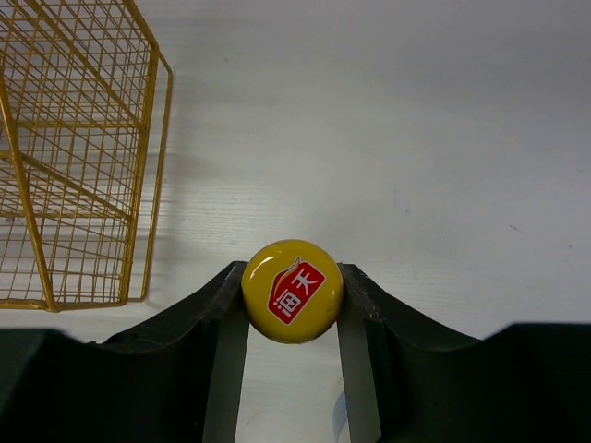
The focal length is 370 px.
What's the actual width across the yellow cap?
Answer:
3.0 centimeters
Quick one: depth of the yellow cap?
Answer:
11.1 centimeters
